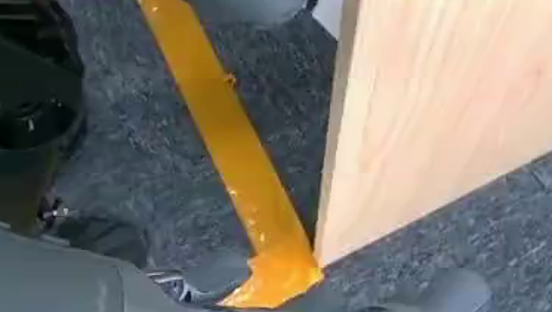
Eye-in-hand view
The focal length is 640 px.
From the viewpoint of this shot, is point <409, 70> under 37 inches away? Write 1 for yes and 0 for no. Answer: 1
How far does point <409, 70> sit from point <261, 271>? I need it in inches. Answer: About 16.5 inches.
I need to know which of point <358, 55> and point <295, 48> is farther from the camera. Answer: Point <295, 48>.
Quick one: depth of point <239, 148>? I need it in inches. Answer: About 31.6 inches.
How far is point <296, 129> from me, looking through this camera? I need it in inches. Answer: About 31.9 inches.
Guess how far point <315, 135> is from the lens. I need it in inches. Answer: About 31.8 inches.
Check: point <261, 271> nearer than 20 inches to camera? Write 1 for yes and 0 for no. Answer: 0
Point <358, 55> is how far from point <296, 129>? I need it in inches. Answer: About 18.9 inches.
